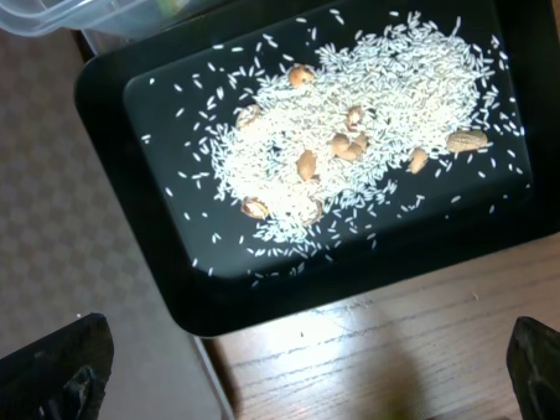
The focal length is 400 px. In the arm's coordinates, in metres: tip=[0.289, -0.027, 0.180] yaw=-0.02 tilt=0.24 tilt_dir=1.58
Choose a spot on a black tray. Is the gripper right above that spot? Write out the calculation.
Black tray: at (450, 232)
Where the gripper would land: (308, 202)
Offset right in the picture ≈ 0.100 m
Offset up in the picture ≈ -0.021 m
Picture right, in the arm's axes = (cos(yaw), sin(yaw)) = (cos(-0.02), sin(-0.02)) = (1.000, -0.020)
Picture up, in the arm's axes = (-sin(yaw), cos(yaw)) = (0.020, 1.000)
Move = offset right · picture right + offset up · picture up = 0.100 · (1.000, -0.020) + (-0.021) · (0.020, 1.000) = (0.100, -0.023) m
Goal = tip + move = (0.289, -0.027) + (0.100, -0.023) = (0.389, -0.050) m
Length of the move = √(0.100² + (-0.023)²) = 0.103 m
Lined up (within 0.02 m)? 0.103 ≥ 0.02, so no
